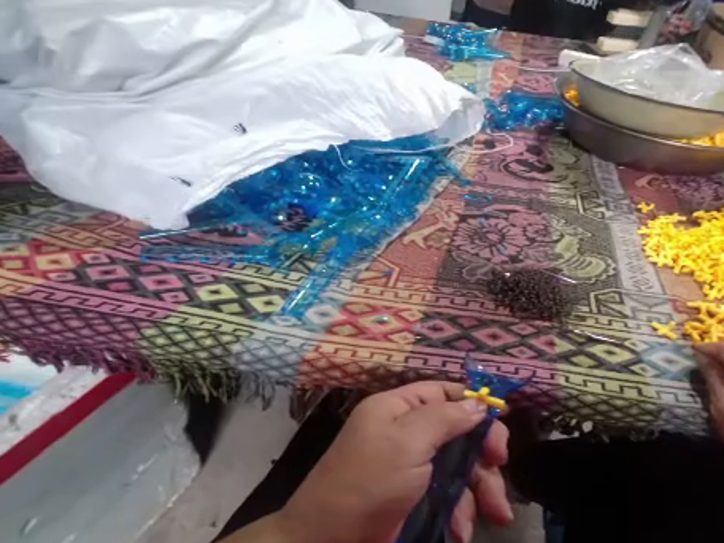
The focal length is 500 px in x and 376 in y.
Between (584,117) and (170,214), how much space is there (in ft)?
1.735

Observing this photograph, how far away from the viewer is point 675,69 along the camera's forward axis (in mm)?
526

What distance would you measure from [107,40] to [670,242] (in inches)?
23.15

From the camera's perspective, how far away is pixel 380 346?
15.62 inches

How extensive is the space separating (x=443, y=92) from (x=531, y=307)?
13.84 inches

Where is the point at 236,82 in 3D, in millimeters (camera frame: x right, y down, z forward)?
(-116, -238, 477)

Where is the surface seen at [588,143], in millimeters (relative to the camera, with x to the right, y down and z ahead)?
(331, -247, 662)

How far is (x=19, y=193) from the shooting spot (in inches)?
22.28

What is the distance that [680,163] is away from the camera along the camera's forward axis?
57.9cm

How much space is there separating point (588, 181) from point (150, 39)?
20.55 inches

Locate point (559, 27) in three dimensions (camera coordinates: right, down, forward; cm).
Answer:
(59.0, -98.0, 131.4)

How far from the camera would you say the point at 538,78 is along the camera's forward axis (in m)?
0.947

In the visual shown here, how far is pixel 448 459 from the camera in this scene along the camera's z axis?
0.950 ft

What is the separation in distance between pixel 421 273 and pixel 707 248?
0.296 metres

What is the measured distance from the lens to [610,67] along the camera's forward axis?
55.7 centimetres

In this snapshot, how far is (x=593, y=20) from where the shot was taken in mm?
1284

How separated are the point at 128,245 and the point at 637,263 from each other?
0.480 m

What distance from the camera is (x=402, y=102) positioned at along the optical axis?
21.17 inches
